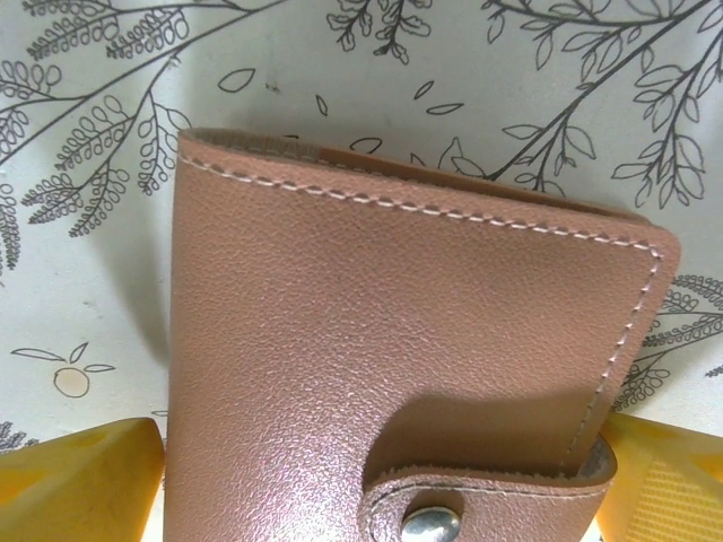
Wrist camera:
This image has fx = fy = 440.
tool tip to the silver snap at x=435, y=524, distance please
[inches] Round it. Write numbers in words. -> one inch
